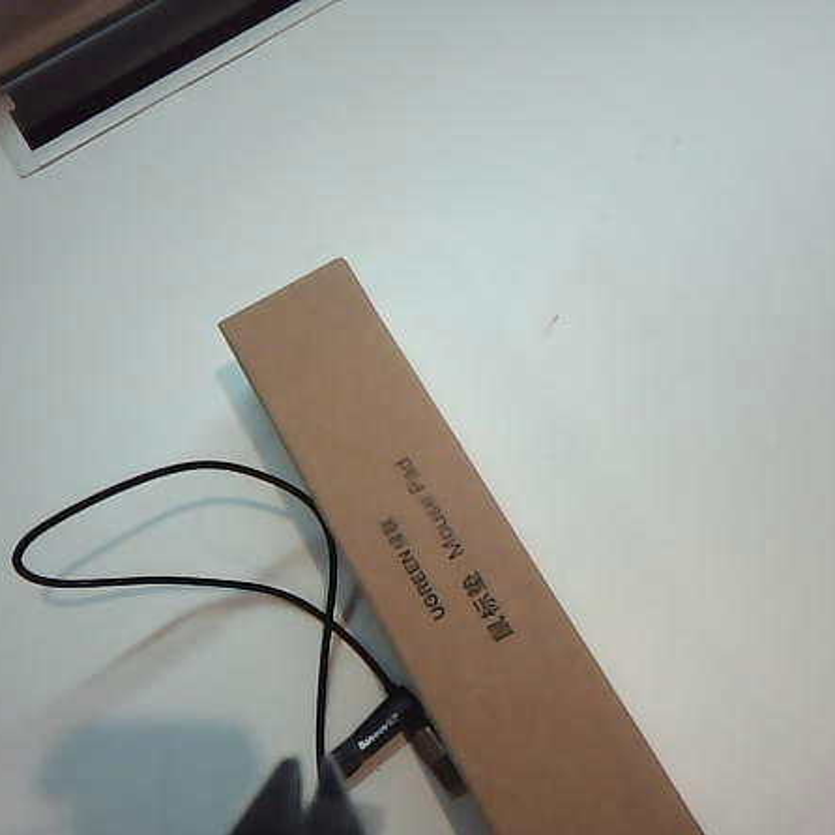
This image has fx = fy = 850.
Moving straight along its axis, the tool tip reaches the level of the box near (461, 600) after 0.202 m.
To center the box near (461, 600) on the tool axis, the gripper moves 0.035 m right and 0.136 m down.
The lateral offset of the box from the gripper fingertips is 0.035 m right.
